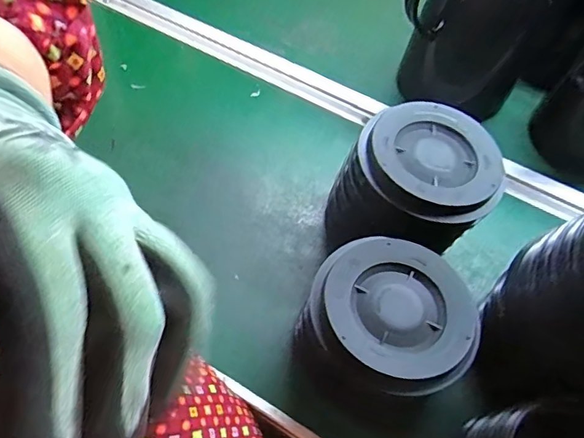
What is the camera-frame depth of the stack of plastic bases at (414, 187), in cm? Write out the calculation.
Edge pixels: (332, 186), (504, 186)
Actual span parallel to the image plane ≈ 15.6 cm
Span in the image = 504 - 332 = 172 px
Focal length ≈ 490 px
Depth = focal length × actual span / span in the image = 490 × 15.6 / 172 = 44.4 cm
